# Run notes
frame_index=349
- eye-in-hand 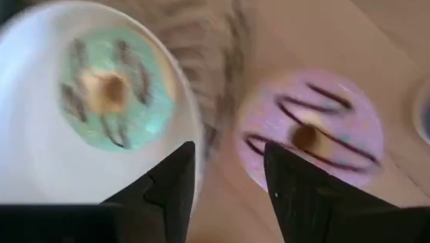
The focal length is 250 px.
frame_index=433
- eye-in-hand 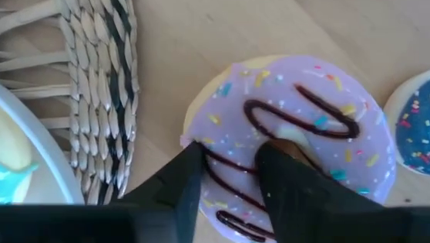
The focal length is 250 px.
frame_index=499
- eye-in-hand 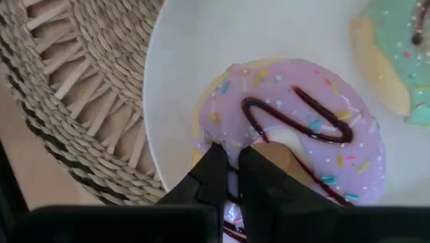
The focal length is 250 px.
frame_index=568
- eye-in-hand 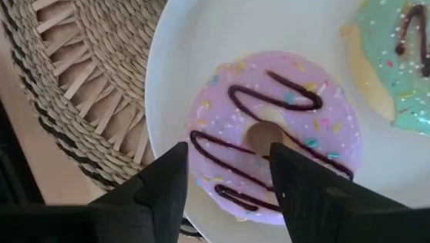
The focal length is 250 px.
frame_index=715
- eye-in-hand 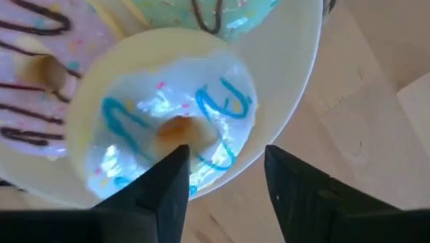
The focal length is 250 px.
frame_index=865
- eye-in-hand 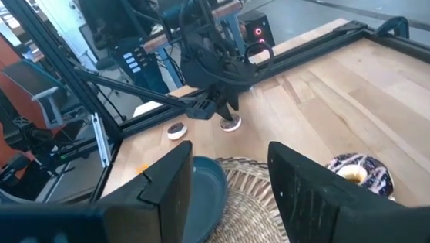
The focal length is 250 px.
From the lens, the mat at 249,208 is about 366 millimetres away.
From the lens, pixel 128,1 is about 1816 millimetres away.
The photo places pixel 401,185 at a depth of 310 millimetres.
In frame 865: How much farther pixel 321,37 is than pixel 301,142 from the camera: 261 millimetres.
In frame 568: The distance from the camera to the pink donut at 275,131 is 114 millimetres.
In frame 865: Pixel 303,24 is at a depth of 2856 millimetres.
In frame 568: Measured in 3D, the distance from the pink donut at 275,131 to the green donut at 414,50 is 60 millimetres.
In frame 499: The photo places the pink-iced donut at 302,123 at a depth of 98 millimetres.
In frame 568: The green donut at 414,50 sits 94 millimetres from the camera.
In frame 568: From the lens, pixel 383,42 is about 97 millimetres away.
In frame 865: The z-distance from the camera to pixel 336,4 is 2943 millimetres.
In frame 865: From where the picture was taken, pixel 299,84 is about 579 millimetres away.
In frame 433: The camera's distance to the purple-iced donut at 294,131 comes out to 92 millimetres.
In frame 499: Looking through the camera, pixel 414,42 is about 91 millimetres away.
